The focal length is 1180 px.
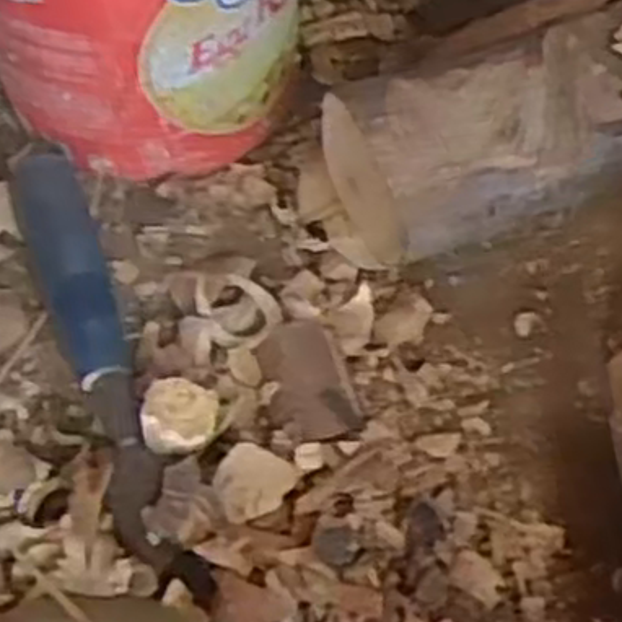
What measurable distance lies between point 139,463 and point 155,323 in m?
0.062

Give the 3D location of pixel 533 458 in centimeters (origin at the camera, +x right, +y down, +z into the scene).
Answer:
(8.3, 5.5, 44.1)

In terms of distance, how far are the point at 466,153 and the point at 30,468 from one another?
0.193 m

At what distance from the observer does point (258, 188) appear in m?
0.503

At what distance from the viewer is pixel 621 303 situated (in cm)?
47.1

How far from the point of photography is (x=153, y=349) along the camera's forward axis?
46.2 cm

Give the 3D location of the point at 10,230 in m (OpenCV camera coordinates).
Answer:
(-0.120, -0.033, 0.482)

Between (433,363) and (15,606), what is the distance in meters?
0.173

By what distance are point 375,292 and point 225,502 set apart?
108 millimetres

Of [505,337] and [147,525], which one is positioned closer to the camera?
[147,525]

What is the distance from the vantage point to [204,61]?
0.449 metres

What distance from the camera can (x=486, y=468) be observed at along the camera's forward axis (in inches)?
17.20

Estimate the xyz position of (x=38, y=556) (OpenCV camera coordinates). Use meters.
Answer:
(-0.090, 0.081, 0.410)

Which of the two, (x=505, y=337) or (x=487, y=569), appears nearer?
(x=487, y=569)

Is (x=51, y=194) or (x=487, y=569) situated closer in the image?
(x=487, y=569)

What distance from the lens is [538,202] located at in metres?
0.458

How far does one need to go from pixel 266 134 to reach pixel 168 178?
47 millimetres

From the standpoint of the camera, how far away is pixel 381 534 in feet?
1.382

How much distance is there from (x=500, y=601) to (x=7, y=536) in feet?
0.556

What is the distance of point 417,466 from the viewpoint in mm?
437

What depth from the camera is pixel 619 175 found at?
1.541 ft
